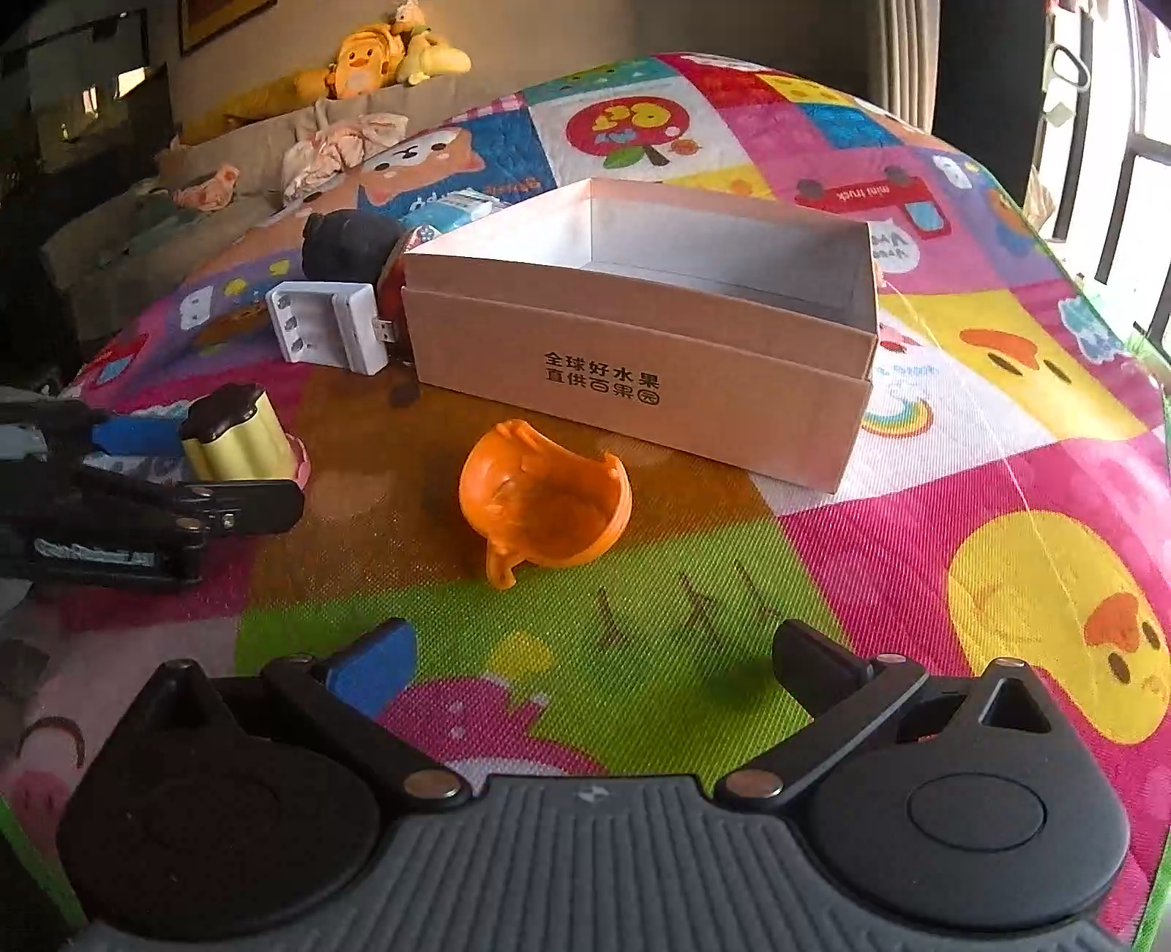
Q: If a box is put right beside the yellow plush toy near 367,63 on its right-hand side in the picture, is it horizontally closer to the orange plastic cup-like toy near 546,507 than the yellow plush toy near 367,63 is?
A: yes
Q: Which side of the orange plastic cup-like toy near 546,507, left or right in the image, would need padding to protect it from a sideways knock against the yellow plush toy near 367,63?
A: left
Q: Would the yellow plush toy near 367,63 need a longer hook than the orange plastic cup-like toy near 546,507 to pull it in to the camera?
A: yes
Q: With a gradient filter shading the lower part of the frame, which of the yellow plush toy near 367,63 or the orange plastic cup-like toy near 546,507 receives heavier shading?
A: the orange plastic cup-like toy
